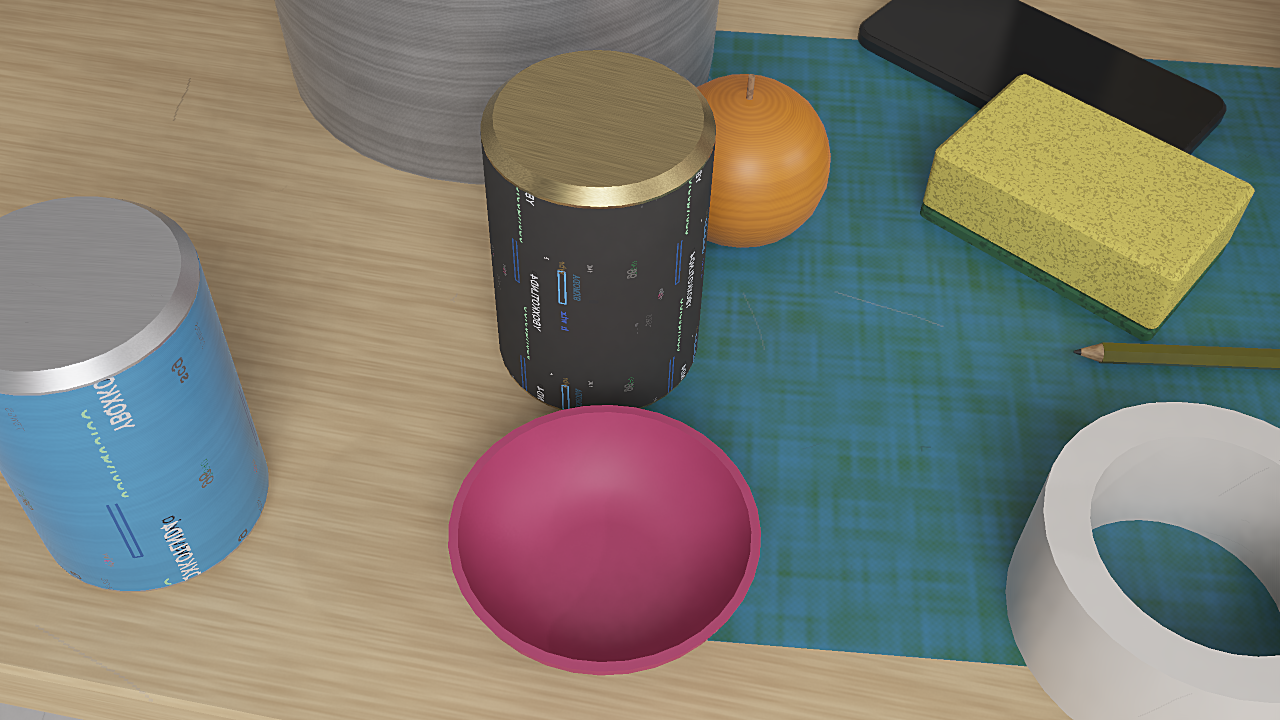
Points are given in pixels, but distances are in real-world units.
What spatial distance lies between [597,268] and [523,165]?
4.0 centimetres

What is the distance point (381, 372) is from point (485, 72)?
12.2 centimetres

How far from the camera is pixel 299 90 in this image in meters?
0.580

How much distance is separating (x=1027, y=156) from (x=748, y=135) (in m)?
0.116

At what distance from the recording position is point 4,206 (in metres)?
0.536

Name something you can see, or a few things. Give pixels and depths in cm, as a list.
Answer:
- can (121, 396): 35.3 cm
- bowl (604, 539): 43.6 cm

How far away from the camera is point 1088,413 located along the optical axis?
48.0 centimetres

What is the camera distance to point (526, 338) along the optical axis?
45.0cm

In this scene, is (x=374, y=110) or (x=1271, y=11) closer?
(x=374, y=110)

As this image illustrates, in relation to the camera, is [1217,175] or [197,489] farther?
[1217,175]

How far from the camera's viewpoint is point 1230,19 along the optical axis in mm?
638

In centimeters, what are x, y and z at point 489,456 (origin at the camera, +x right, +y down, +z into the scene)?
(-4.9, 3.1, 42.6)

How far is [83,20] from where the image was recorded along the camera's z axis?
2.022 feet

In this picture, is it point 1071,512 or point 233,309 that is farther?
point 233,309

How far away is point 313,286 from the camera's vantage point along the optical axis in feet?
1.679

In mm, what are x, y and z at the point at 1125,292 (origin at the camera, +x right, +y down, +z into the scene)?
(182, -25, 494)

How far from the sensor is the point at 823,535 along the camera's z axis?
44.4 centimetres

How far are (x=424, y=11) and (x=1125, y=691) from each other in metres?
0.330
